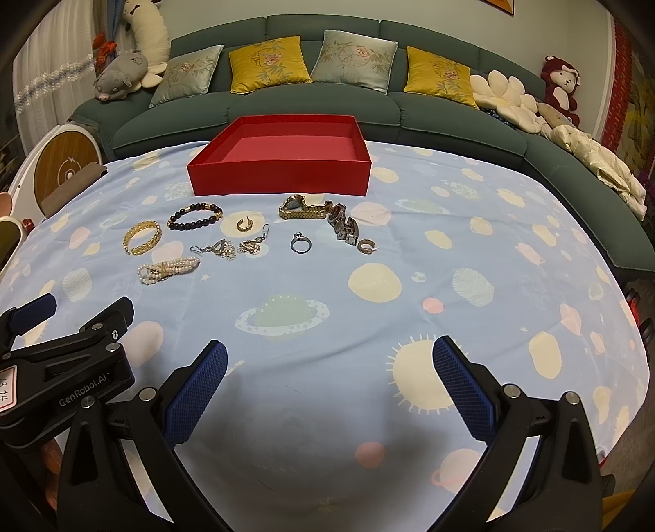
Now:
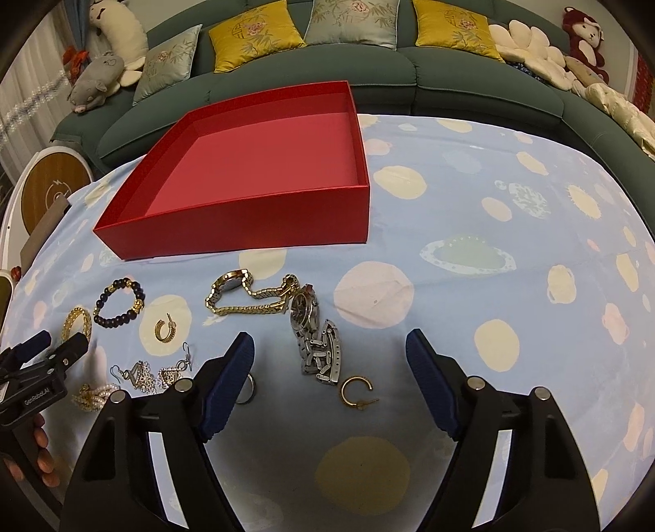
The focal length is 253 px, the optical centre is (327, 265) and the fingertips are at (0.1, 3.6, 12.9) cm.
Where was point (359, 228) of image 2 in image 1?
[362, 187]
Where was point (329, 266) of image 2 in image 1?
[347, 201]
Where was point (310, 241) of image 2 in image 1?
[333, 191]
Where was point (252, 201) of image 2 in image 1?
[302, 162]
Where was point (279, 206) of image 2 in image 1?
[318, 167]
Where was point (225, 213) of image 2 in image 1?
[283, 168]
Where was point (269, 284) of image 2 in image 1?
[314, 206]
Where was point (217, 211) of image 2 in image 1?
[278, 165]
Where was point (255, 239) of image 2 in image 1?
[299, 187]
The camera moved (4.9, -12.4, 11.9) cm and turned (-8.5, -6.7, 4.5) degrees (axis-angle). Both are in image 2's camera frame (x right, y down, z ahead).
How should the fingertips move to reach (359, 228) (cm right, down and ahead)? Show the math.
Same point in image 1: (362, 187)
Lens distortion: too large to triangulate
Estimated depth: about 15.8 cm
Right of the camera = (x - centre x) * depth / focal length = (359 - 327) * 15.8 / 253 = 2.0 cm
Down from the camera = (y - centre y) * depth / focal length = (228 - 265) * 15.8 / 253 = -2.3 cm
Offset = (right, down, depth) - fingertips = (2.0, -2.3, 15.8) - (0.1, 3.6, 12.9) = (1.9, -5.9, 2.9) cm
Is that point where the fingertips would close? no
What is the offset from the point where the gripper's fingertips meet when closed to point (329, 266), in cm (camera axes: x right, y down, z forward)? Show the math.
Same point in image 1: (347, 201)
Lens distortion: small
Without the rotation = (347, 201) rotated by (8.5, 6.7, -4.5) degrees = (372, 155)
Shift in y = 155 - 266 = -111 px
Pixels from centre = 155 - 265 = -110 px
Depth = (focal length * move down - pixels from centre * move ahead) / shift = (253 * (-12.4) - (-110) * 11.9) / (-111) = (-3137.2 - (-1309)) / (-111) = -1828.2 / (-111) = 16.5 cm
Right of the camera = (x - centre x) * depth / focal length = (329 - 327) * 16.5 / 253 = 0.1 cm
Down from the camera = (y - centre y) * depth / focal length = (266 - 265) * 16.5 / 253 = 0.1 cm
Offset = (right, down, depth) - fingertips = (0.1, 0.1, 16.5) - (0.1, 3.6, 12.9) = (0.0, -3.5, 3.6) cm
Is that point where the fingertips would close? no
